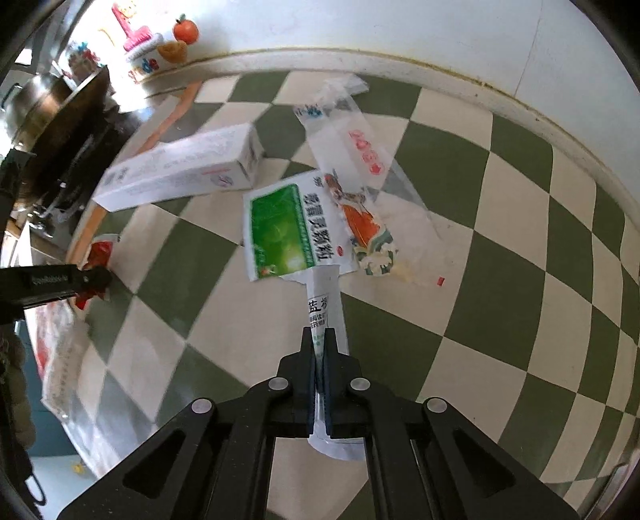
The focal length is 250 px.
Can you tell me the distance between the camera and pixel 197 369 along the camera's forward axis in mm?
147

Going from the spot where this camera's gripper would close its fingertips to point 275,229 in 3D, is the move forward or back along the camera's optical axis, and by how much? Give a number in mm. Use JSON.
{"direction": "forward", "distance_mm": 41}

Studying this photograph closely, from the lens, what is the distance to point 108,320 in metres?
0.171

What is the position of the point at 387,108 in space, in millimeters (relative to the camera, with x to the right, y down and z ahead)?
(64, -152, 186)

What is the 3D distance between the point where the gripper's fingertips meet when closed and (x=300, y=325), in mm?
23

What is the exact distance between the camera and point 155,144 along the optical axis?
0.795 feet

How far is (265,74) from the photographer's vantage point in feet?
0.789

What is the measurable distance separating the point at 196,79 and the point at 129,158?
0.176 meters

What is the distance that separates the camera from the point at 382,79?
7.86 inches

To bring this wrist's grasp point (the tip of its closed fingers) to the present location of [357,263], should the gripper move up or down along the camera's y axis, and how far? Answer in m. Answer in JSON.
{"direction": "up", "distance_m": 0.042}

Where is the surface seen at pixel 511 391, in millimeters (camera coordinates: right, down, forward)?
(130, 80, 114)

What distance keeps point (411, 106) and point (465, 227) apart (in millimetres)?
131

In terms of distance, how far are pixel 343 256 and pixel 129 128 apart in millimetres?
438

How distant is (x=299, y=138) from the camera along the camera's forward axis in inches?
7.61

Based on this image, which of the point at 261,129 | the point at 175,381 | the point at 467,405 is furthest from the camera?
the point at 261,129

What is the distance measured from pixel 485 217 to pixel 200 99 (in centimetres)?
36.7

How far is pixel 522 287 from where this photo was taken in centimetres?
13.2

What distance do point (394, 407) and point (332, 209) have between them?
0.133m

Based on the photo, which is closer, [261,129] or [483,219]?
[483,219]

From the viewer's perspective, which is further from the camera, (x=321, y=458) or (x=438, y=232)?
(x=438, y=232)

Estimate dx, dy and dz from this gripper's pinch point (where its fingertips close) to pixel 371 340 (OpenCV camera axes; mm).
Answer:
(30, 3, 12)

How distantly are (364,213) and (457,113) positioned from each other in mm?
152

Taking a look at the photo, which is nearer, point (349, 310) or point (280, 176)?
point (349, 310)

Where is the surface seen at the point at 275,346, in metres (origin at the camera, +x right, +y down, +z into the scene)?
(-0.026, 0.045, 0.146)

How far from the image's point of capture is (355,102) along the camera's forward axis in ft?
0.636

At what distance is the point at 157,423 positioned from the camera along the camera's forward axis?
0.137 meters

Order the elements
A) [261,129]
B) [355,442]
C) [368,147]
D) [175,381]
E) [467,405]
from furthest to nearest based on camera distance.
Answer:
[261,129] > [368,147] > [175,381] > [467,405] > [355,442]
